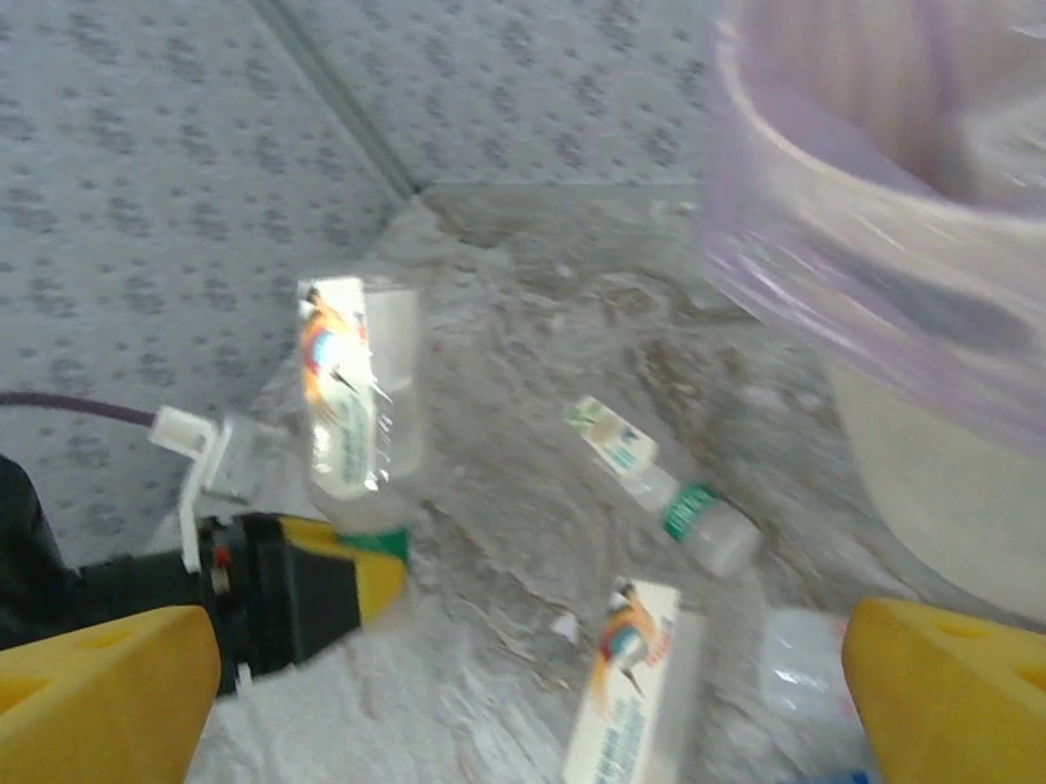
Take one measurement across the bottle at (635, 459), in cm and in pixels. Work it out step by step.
Real size ~ 16.0 cm
Endpoints: (575, 403), (747, 563)
Size in pixels = sqrt((747 - 575)**2 + (563 - 403)**2) = 235 px
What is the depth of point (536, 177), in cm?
78.4
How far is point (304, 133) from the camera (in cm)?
82.0
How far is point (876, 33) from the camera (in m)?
0.296
